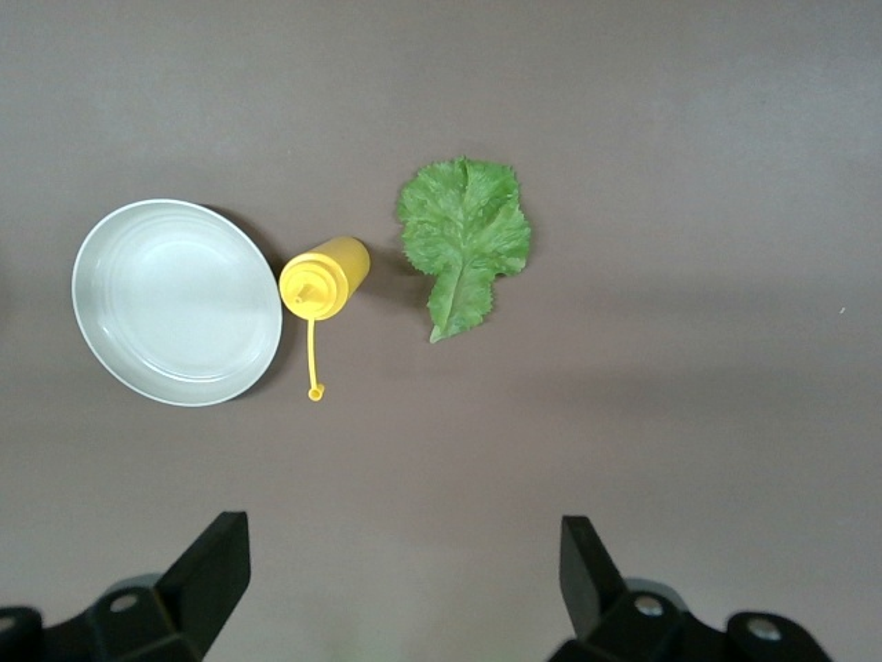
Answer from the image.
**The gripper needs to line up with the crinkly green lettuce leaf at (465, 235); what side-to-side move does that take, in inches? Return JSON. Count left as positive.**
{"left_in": -1.3}

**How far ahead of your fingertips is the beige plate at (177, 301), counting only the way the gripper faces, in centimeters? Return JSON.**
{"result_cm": 36.0}

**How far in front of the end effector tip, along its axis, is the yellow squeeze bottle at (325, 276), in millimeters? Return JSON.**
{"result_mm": 205}

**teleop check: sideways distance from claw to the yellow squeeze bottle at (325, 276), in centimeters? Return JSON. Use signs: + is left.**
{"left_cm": 6.7}

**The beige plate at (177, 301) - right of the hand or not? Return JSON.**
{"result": false}

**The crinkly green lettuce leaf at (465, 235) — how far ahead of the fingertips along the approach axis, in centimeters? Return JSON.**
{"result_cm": 33.0}

